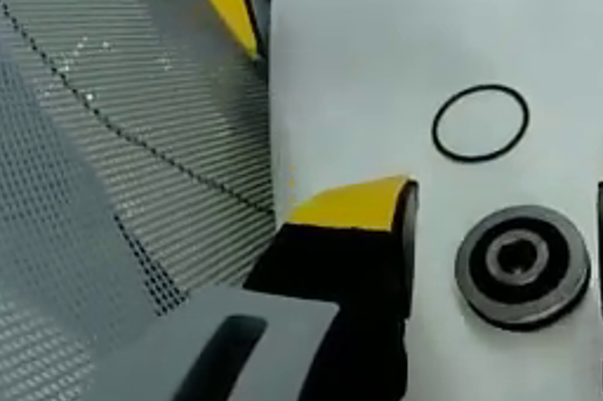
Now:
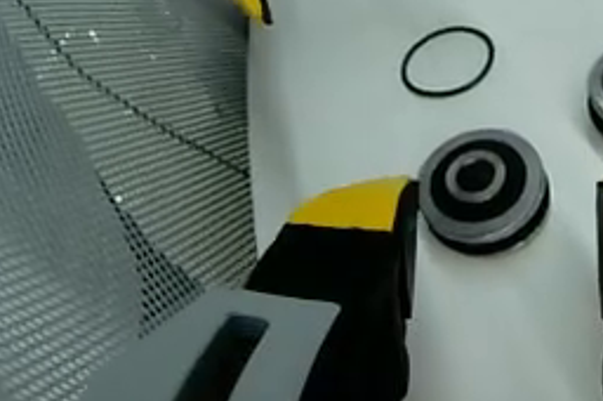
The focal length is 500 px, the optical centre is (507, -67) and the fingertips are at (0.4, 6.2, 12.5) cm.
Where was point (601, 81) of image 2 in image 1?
out of view
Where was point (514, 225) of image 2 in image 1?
[554, 307]
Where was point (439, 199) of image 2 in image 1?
[478, 277]
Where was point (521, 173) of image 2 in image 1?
[564, 255]
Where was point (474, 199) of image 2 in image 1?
[515, 281]
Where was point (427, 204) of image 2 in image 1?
[466, 279]
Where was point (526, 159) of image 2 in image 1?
[567, 236]
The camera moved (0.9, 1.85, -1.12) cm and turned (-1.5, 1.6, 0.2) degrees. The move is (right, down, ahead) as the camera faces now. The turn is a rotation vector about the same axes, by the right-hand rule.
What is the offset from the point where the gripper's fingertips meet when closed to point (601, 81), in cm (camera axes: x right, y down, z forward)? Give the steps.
Match in image 1: out of view, so can't triangulate
Depth by eye ≈ 16.7 cm
Right of the camera ≈ 3.3 cm
Down from the camera ≈ 5.2 cm
From the fingertips = (right, down, depth) - fingertips = (3.3, 5.2, 16.7) - (0.4, 6.2, 12.5) = (2.9, -1.0, 4.2) cm
Would closing now pinch that exact spot? no
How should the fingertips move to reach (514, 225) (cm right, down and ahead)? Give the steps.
Match in image 1: (554, 307)
Lens distortion: too large to triangulate
Depth by eye ≈ 12.9 cm
Right of the camera ≈ 0.2 cm
Down from the camera ≈ 8.6 cm
From the fingertips = (right, down, depth) - fingertips = (0.2, 8.6, 12.9) - (0.4, 6.2, 12.5) = (-0.2, 2.4, 0.4) cm
Would closing now pinch that exact spot? no
